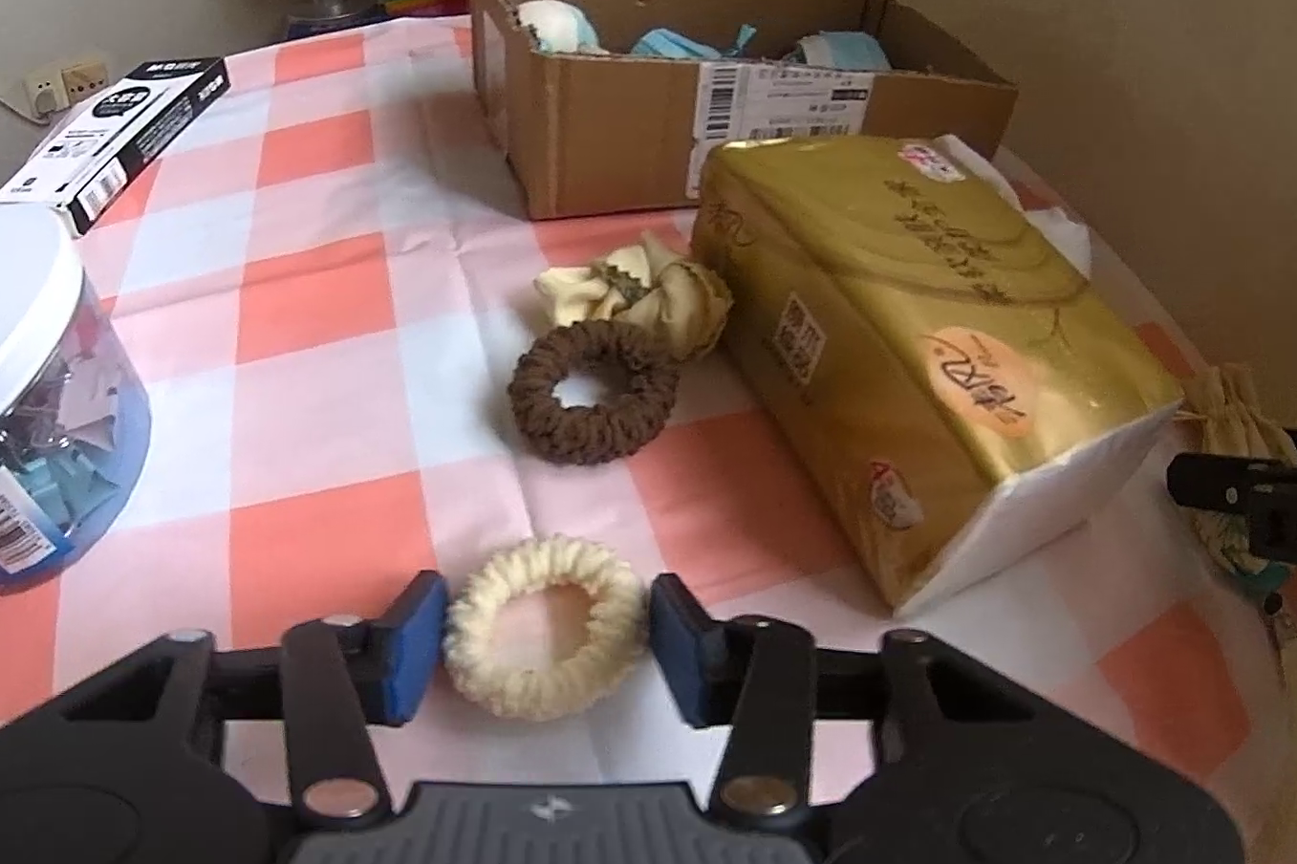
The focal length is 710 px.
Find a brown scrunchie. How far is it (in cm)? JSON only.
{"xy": [608, 430], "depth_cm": 18.5}
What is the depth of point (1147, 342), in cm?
23.8
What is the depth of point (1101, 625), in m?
0.157
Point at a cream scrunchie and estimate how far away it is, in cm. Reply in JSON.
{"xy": [529, 694], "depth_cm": 13.8}
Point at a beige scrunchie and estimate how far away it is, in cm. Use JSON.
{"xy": [645, 284], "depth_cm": 20.9}
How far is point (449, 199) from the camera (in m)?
0.275
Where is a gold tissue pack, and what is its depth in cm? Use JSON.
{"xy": [964, 400], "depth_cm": 13.1}
